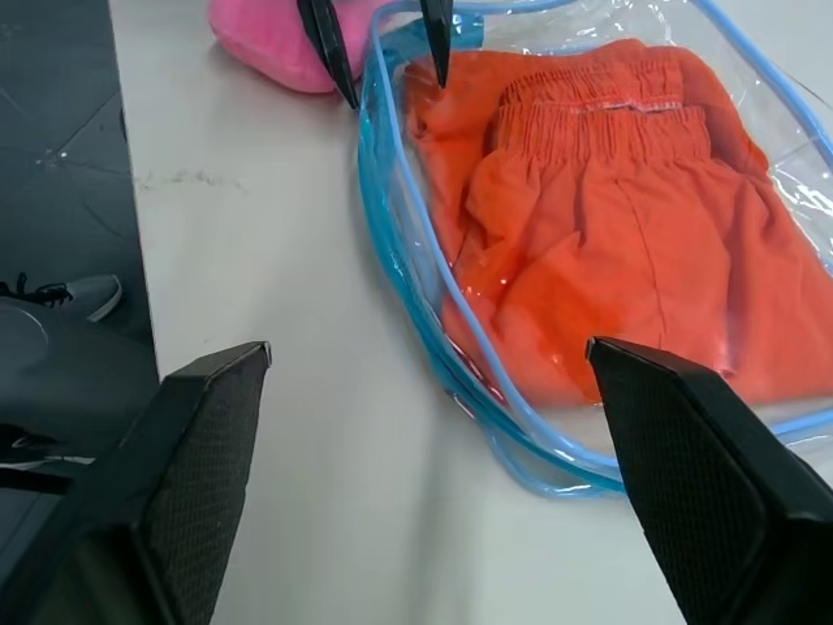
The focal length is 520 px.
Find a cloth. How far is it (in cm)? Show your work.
Location: (605, 202)
Edges: (439, 239), (787, 214)
Apparent span = √((787 − 439)² + (239 − 214)²) = 349 px
Real span ≈ 15.9 cm
Distance = focal length × real span / apparent span = 520 × 15.9 / 349 = 23.7 cm
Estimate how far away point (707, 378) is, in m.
0.07
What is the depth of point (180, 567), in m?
0.06
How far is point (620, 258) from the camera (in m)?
0.21
